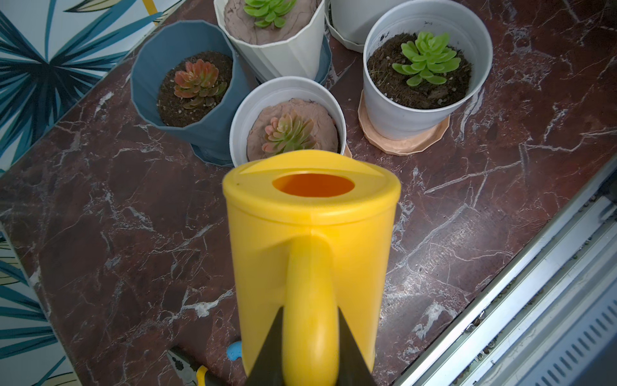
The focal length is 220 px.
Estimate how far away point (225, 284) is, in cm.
34.3
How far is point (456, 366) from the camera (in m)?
0.291
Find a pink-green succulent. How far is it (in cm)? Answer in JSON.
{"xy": [288, 133], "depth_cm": 24.6}
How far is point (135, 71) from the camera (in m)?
0.270
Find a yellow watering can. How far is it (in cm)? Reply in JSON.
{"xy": [310, 234], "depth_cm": 8.2}
